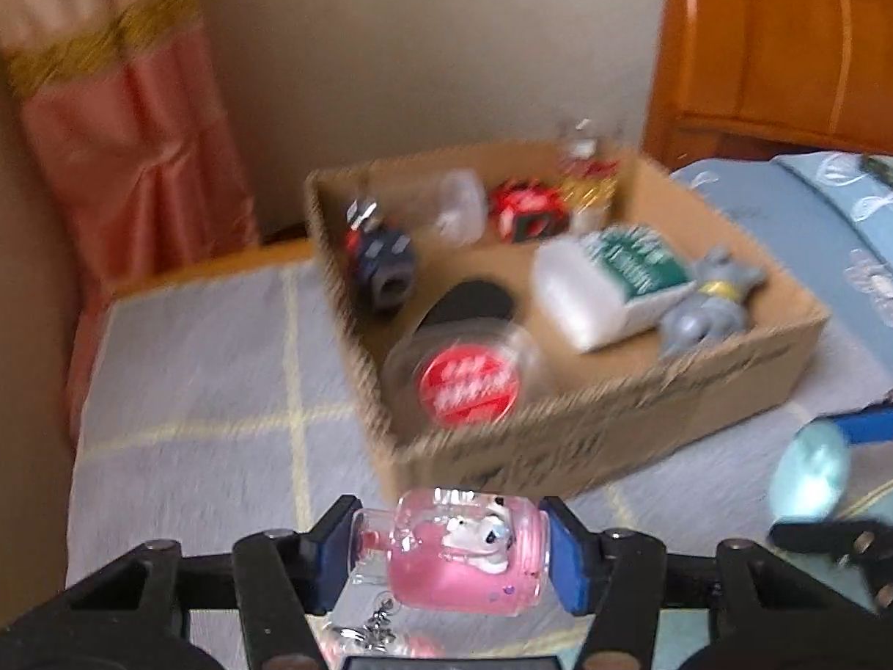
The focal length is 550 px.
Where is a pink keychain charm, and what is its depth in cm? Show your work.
Pixel: (451, 550)
Endpoints: (443, 609), (455, 489)
Span in the image = √((455 - 443)² + (609 - 489)²) = 121 px
True span ≈ 3.0 cm
Distance from the camera = focal length × true span / span in the image = 550 × 3.0 / 121 = 13.6 cm
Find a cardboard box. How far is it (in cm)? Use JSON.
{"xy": [626, 406], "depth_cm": 22.1}
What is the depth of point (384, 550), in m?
0.13
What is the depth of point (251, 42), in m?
0.69
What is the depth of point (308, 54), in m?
0.73
